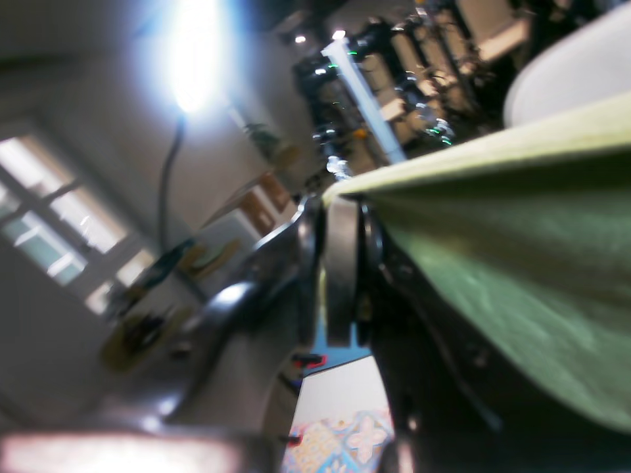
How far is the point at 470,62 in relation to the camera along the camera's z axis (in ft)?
8.097

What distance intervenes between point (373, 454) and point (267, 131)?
422.1 centimetres

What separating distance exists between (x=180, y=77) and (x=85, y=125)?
120.65 inches

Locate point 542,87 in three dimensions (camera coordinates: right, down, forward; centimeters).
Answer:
(25.9, -17.0, 39.1)

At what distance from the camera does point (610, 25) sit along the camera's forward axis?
0.348m

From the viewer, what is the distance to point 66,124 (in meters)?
3.119

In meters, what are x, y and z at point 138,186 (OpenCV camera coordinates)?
(-1.621, -0.461, 3.389)

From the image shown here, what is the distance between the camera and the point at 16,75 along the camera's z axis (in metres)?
2.936

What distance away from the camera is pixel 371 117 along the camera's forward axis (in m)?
1.389

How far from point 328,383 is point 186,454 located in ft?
2.962

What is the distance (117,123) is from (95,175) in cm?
52.3

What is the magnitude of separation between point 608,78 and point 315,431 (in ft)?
2.590

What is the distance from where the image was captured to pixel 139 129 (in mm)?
3460

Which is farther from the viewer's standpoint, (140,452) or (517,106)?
(517,106)

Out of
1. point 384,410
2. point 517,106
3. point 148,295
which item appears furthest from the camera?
point 148,295

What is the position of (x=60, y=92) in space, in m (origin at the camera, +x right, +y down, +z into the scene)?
(-2.132, -1.206, 3.121)

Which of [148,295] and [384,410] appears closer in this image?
[384,410]

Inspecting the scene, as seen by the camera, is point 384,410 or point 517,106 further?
point 384,410

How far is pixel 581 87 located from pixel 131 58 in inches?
159.60

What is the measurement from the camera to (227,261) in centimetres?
313.2

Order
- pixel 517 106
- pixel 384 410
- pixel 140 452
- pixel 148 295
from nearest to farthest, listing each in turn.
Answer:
pixel 140 452, pixel 517 106, pixel 384 410, pixel 148 295

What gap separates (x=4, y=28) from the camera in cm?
265.1

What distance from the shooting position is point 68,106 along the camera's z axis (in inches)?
123.80
